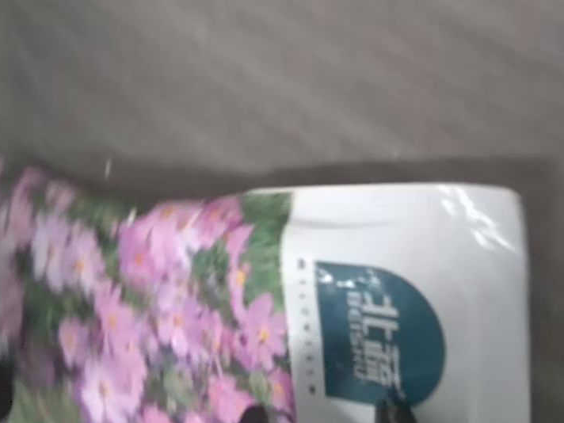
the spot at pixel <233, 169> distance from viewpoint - 4 inches
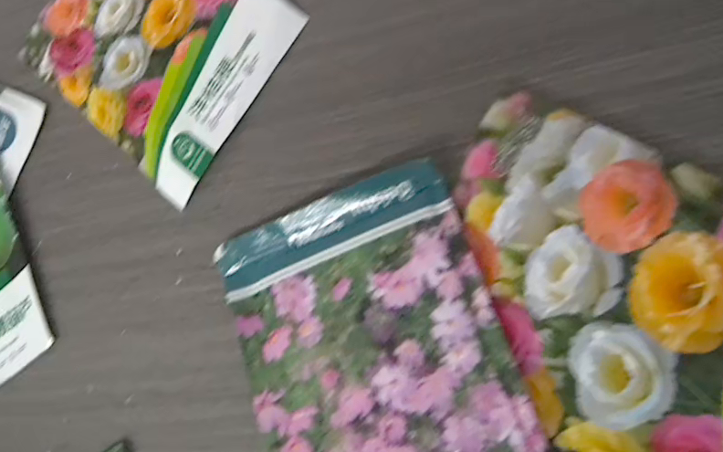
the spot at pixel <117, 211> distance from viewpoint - 13 inches
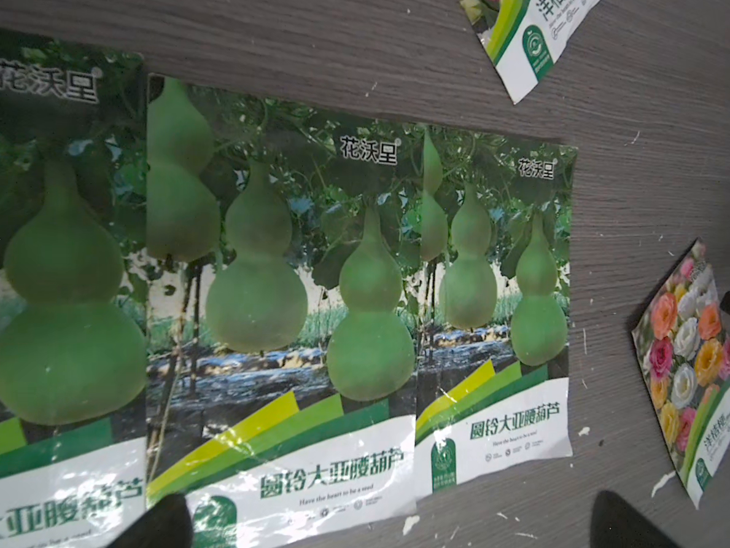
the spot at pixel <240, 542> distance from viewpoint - 7 inches
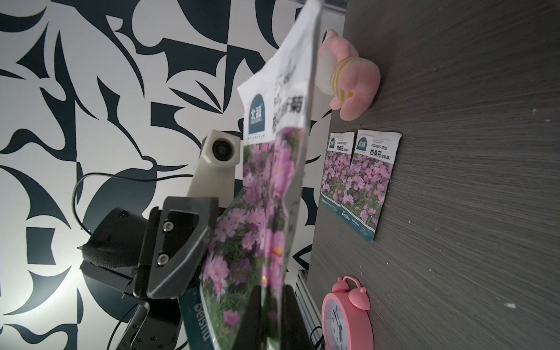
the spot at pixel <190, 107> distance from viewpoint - 21 inches
